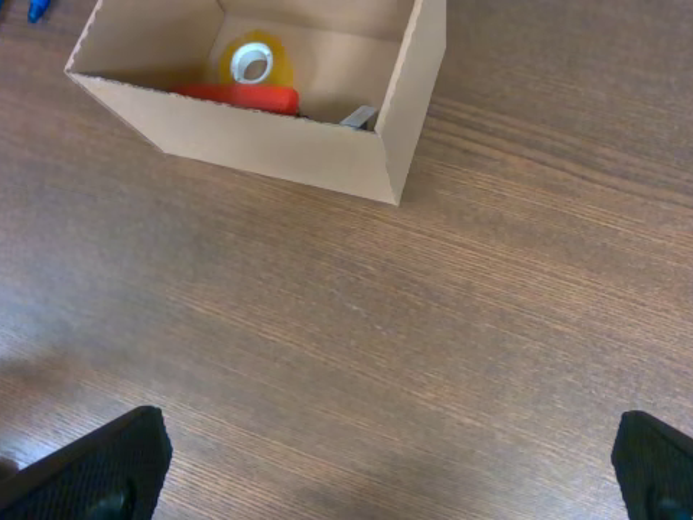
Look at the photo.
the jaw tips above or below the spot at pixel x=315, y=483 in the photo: above
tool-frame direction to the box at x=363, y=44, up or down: up
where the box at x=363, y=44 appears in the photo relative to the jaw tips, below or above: above
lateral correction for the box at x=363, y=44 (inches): 1.0 to the left
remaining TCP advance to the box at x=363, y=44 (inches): 13.0
